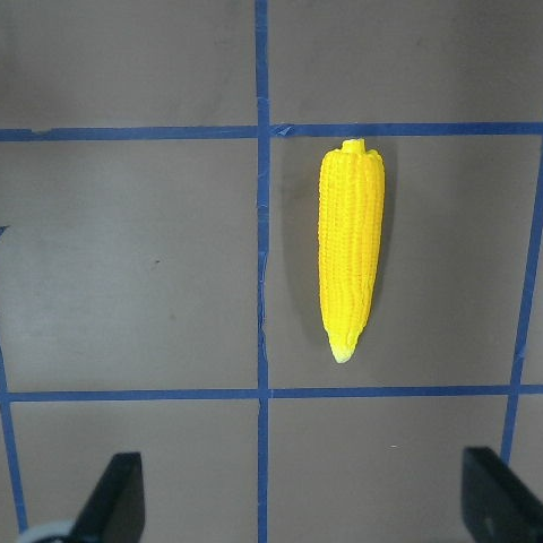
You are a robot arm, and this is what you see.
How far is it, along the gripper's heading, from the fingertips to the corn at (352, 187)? 24.8 cm
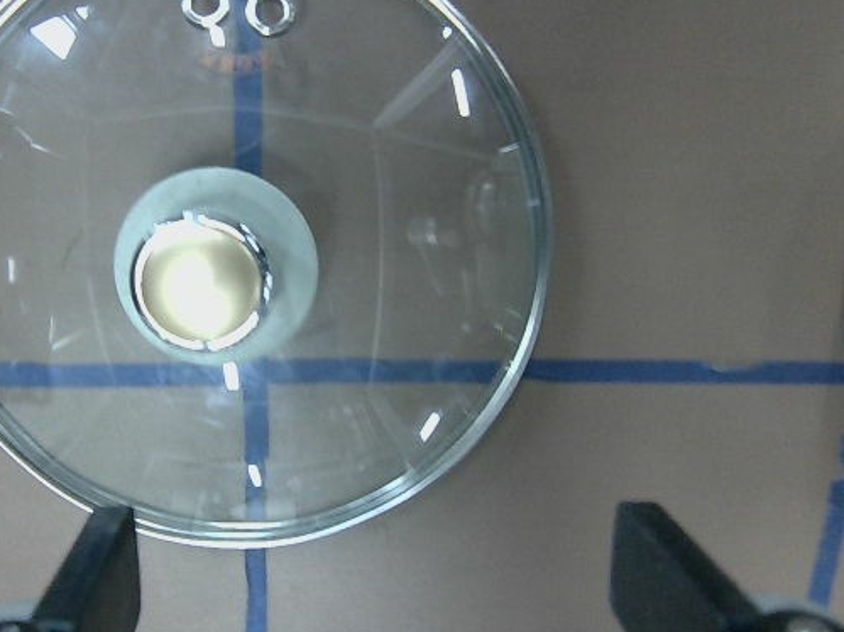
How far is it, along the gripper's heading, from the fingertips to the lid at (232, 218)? 9.5 cm
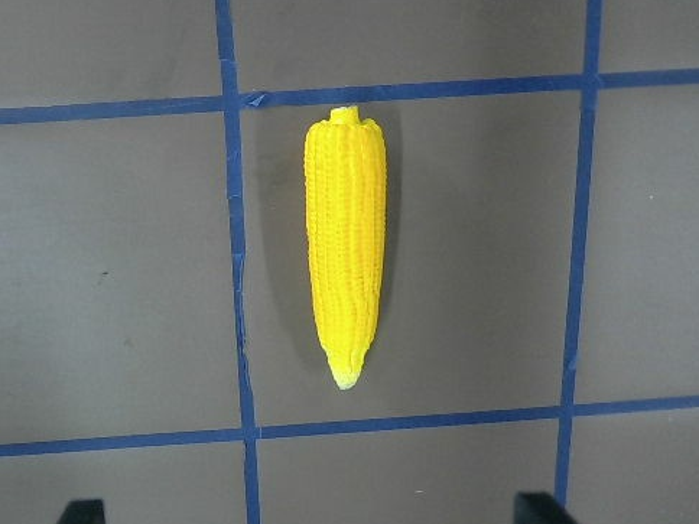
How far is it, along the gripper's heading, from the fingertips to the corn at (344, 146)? 25.1 cm
